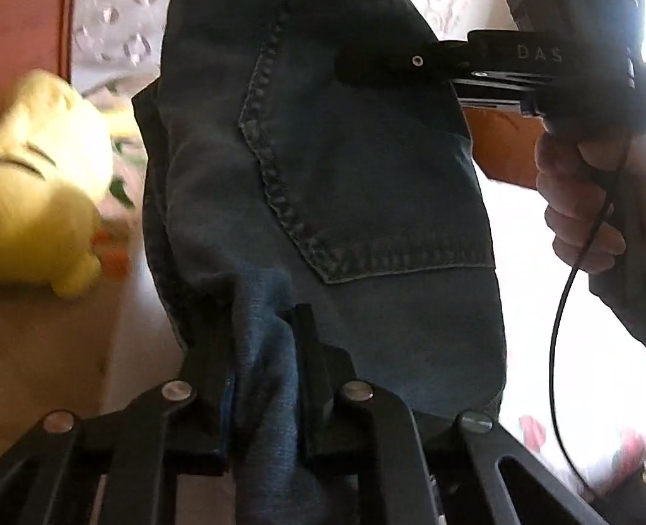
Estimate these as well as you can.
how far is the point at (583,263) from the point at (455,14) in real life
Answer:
Approx. 232.2 centimeters.
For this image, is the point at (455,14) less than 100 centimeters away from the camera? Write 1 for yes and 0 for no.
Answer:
0
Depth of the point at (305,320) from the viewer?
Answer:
Approx. 11.9 centimeters.
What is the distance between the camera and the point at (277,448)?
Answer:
Approx. 8.2 centimeters.
